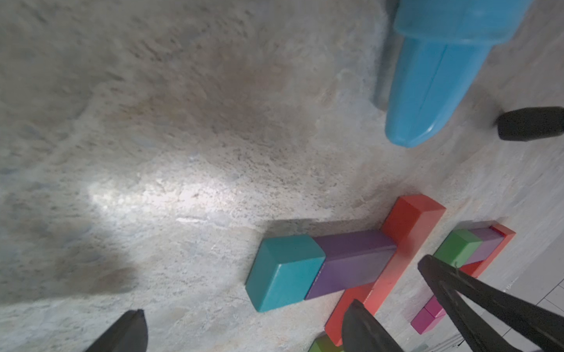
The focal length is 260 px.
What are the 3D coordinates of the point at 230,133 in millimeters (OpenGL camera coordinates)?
(-17, 13, -83)

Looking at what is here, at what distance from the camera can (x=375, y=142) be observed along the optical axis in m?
0.128

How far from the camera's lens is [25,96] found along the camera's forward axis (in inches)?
1.98

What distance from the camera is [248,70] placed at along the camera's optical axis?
0.076 metres

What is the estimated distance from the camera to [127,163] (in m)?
0.070

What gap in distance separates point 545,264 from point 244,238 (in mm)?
763

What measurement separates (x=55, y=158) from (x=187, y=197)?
38 mm

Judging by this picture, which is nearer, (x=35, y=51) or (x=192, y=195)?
(x=35, y=51)

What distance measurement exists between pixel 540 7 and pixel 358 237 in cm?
13.4

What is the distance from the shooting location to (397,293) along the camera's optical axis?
0.267 meters

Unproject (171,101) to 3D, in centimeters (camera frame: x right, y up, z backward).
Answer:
(-3.1, 1.9, -6.8)

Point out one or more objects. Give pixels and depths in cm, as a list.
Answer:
- teal block [286,270]: 11.5 cm

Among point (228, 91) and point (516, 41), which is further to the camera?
point (516, 41)

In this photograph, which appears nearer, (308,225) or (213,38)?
(213,38)

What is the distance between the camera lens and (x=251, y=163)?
0.309 feet

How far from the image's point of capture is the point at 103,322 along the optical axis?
94 mm

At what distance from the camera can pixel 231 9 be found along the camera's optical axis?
0.214ft

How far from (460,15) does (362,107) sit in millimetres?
40
